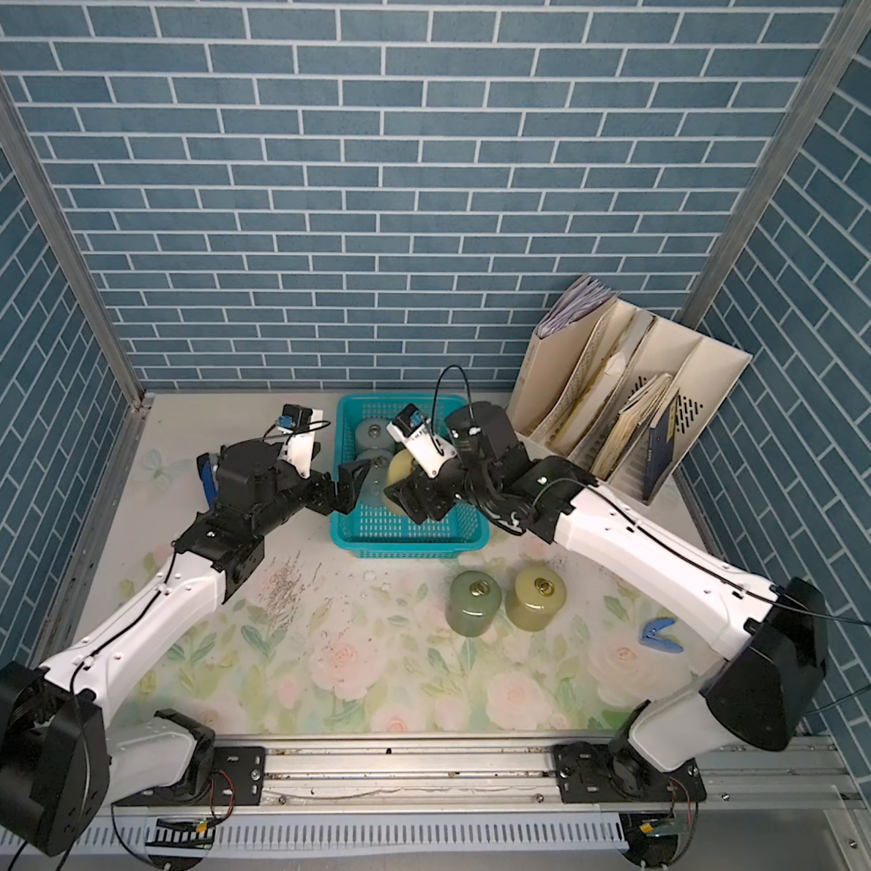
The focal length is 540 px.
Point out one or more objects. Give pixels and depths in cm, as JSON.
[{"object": "dark green tea canister", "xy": [471, 603], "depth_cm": 84.0}, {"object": "yellow-green tea canister", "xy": [535, 599], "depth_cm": 83.9}, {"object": "purple-grey folder", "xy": [588, 293], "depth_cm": 99.1}, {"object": "dark blue booklet", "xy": [660, 454], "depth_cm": 97.8}, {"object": "beige file organizer", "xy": [625, 387], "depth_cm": 109.7}, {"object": "aluminium front rail", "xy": [307, 803], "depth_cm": 73.5}]
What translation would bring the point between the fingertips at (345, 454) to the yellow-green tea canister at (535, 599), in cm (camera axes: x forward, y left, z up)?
4.2, -29.4, -22.6
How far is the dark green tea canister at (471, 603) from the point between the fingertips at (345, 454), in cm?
30.7
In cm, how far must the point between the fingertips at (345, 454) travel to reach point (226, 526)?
22.4
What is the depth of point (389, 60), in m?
0.77
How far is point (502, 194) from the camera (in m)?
0.93
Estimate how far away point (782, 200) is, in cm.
88.3
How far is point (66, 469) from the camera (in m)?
1.00
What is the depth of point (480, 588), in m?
0.84
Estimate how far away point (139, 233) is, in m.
0.97
